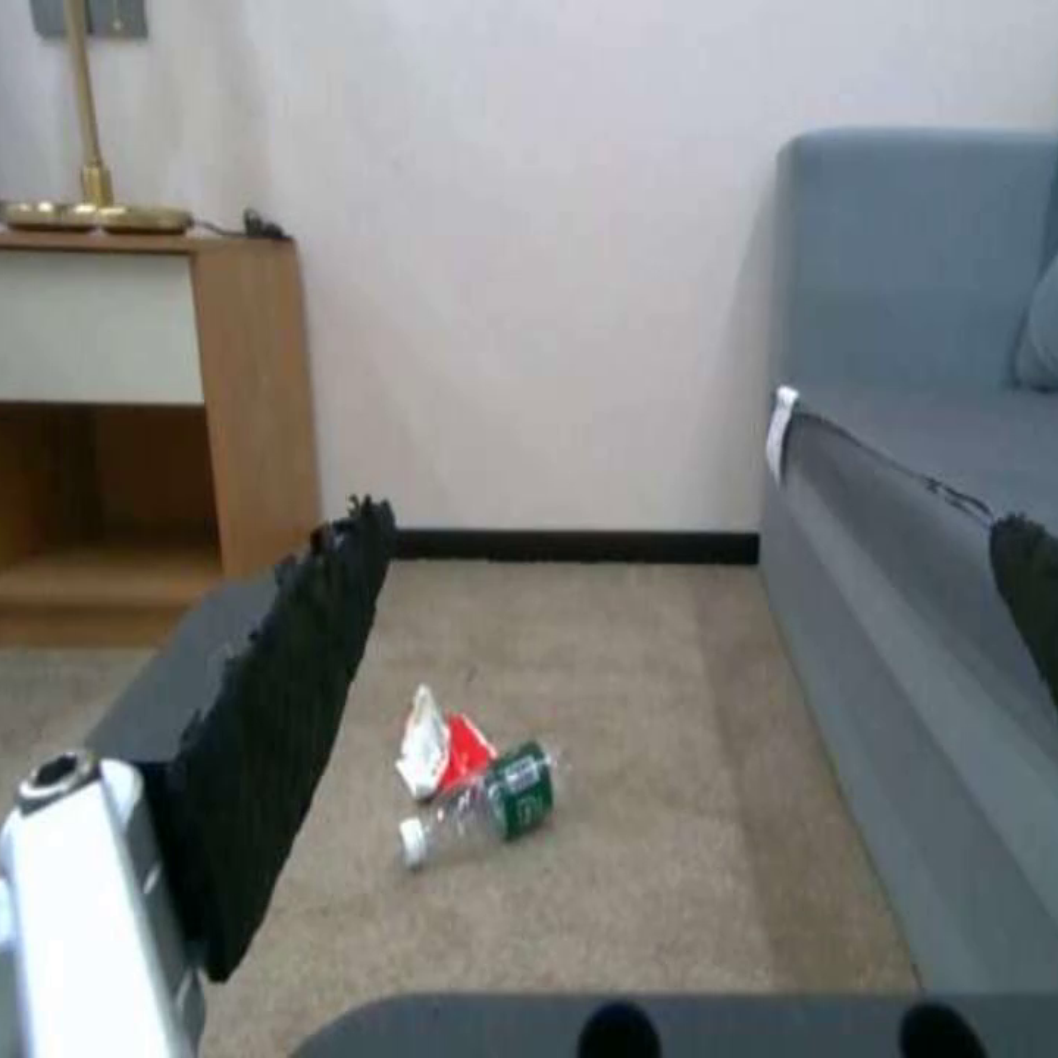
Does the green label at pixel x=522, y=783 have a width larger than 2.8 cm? yes
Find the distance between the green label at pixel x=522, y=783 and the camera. Approximately 72.1 cm.
